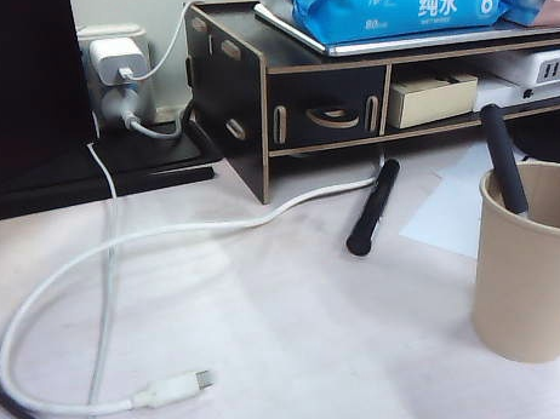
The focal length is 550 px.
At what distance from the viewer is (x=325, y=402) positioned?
0.27m

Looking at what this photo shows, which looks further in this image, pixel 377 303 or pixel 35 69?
pixel 35 69

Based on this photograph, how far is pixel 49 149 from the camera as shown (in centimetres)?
40.3

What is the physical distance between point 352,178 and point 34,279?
0.860 ft

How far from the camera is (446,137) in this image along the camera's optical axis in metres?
0.56

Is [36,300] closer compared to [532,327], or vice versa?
[532,327]

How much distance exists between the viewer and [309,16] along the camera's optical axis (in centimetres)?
40.9

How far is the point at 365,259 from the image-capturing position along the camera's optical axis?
0.38m

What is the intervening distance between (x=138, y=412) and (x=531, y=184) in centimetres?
23.8

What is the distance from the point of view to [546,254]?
255 millimetres

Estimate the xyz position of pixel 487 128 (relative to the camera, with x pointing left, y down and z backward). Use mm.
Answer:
(-112, -44, -294)

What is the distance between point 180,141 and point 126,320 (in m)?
0.25

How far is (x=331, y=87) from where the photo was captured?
417 mm

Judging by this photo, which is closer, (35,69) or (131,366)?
(131,366)

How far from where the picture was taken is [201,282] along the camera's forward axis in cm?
35.8

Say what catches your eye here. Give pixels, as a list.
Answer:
- white cable [108, 299]

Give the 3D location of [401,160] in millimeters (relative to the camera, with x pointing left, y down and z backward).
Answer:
(-115, -46, -515)

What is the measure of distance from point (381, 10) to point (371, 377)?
27.1 centimetres
